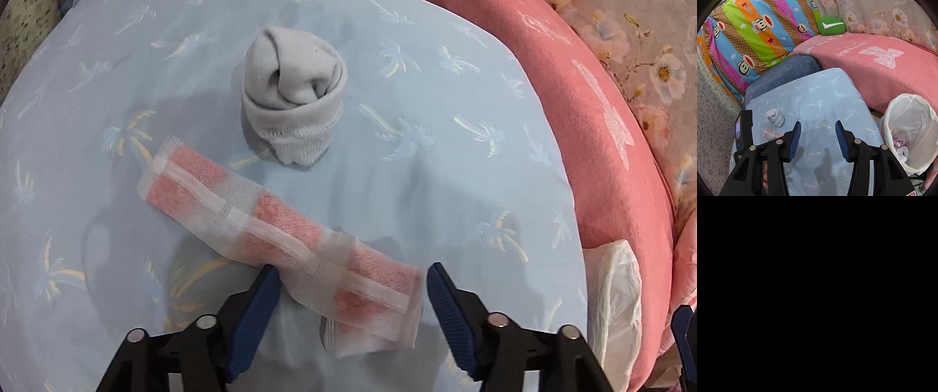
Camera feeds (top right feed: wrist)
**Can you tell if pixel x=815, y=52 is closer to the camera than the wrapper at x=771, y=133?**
nope

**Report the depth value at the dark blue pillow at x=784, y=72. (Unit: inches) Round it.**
The camera is 27 inches from the dark blue pillow at x=784, y=72.

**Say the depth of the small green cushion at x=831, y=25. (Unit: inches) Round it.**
Its depth is about 34 inches.

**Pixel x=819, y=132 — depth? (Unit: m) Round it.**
0.25 metres from the camera.

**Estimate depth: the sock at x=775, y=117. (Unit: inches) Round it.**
11 inches.

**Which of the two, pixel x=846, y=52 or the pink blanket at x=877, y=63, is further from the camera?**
Probably pixel x=846, y=52.

